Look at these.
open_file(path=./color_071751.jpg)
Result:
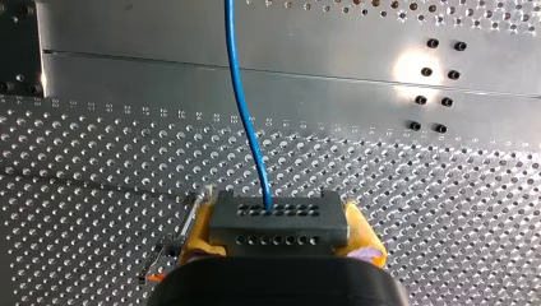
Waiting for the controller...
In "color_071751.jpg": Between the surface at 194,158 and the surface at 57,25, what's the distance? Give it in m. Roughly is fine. 0.20 meters.
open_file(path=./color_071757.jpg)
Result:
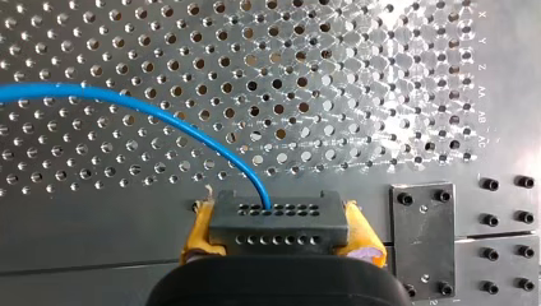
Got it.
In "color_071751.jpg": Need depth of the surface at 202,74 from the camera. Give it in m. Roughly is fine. 0.42 meters.
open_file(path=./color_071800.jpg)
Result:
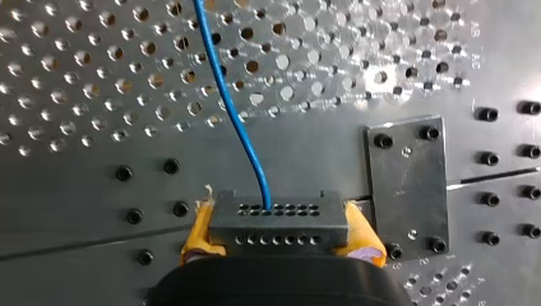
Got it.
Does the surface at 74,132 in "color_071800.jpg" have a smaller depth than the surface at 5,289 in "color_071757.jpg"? Yes.
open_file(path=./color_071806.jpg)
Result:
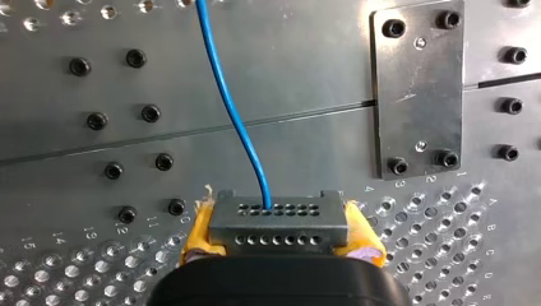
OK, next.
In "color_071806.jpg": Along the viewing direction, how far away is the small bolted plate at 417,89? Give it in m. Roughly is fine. 0.22 meters.
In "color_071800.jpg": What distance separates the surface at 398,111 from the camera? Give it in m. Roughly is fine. 0.25 meters.
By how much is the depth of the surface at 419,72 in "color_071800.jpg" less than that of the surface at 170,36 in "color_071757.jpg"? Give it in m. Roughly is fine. 0.05 meters.
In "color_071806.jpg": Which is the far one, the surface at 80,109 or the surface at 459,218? The surface at 459,218.
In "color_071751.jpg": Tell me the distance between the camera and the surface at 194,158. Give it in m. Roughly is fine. 0.45 meters.
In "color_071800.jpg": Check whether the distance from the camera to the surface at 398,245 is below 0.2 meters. No.
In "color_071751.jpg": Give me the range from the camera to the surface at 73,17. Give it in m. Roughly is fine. 0.40 meters.
